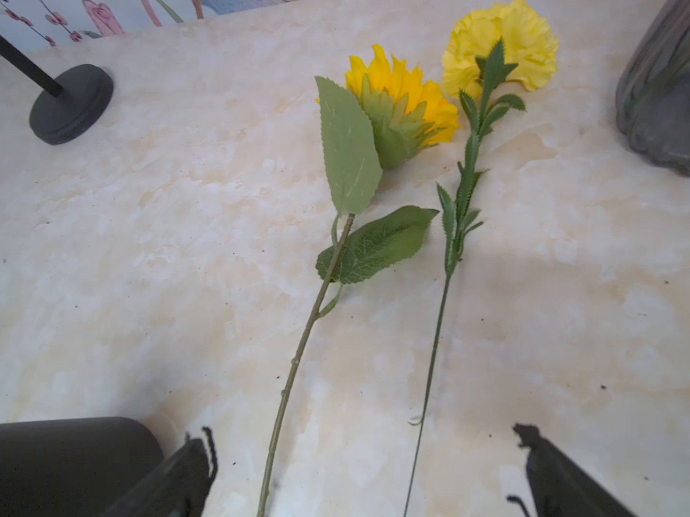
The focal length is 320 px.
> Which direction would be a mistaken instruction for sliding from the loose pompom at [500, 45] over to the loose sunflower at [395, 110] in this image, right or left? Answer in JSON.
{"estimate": "right"}
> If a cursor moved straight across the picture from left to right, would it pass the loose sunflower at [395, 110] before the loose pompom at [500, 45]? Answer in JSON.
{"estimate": "yes"}
